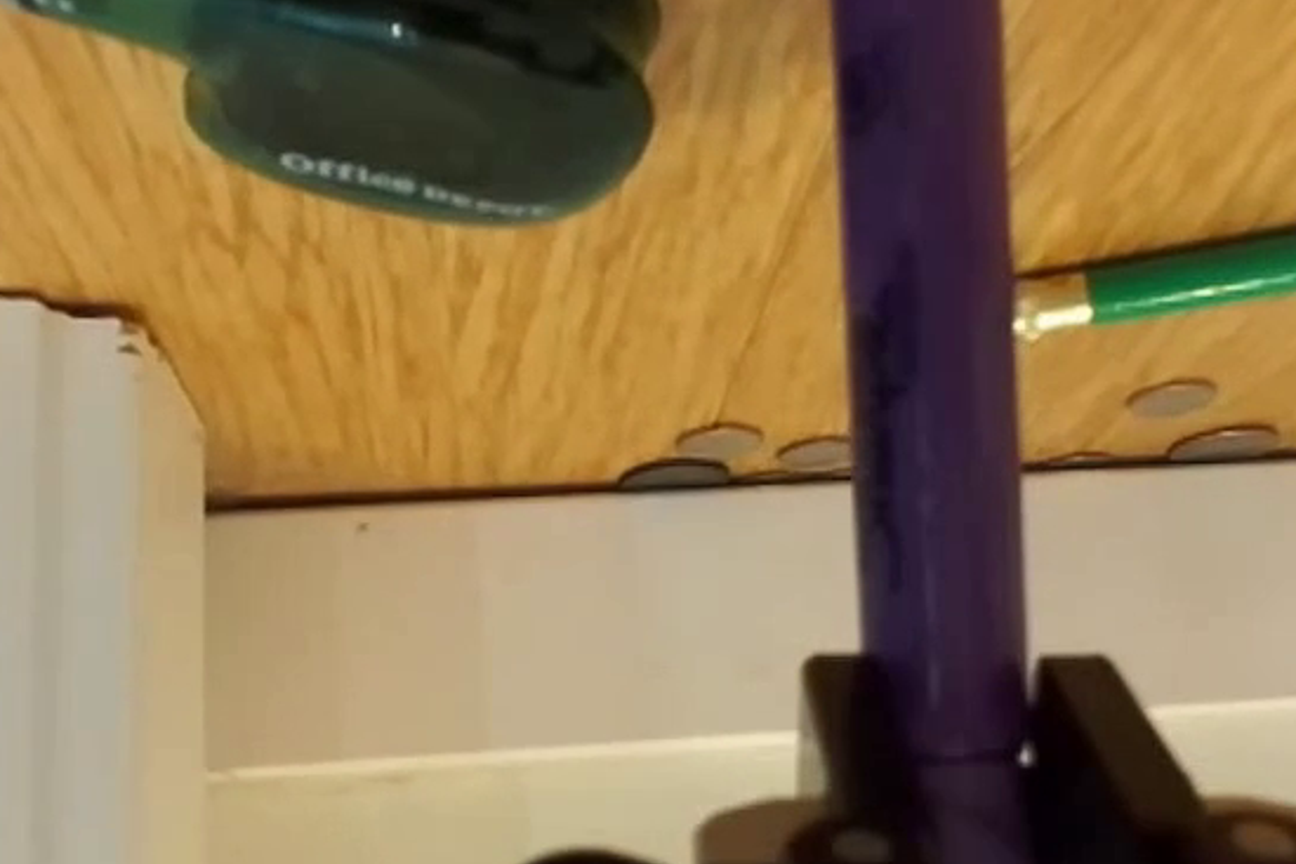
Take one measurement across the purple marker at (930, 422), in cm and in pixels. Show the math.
Physical span: about 1.6 cm
Opposite edges: (853, 426), (1017, 418)
Span in pixels = sqrt((1017 - 853)^2 + (426 - 418)^2) = 164 px
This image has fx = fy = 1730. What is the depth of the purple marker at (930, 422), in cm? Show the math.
Depth = focal length * physical span / span in pixels = 1730 * 1.6 / 164 = 16.9 cm
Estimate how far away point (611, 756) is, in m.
0.359
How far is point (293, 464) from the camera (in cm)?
34.5
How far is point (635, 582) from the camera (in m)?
0.364
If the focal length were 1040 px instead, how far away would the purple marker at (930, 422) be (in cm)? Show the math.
Depth = focal length * physical span / span in pixels = 1040 * 1.6 / 164 = 10.1 cm
